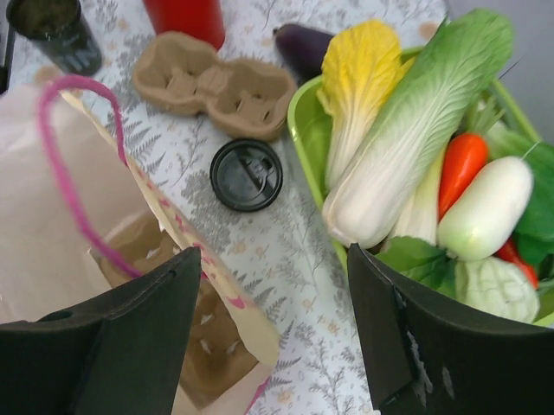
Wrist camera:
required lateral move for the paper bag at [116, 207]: Left
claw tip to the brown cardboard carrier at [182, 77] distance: 426 millimetres
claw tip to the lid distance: 301 millimetres
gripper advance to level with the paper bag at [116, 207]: 152 millimetres
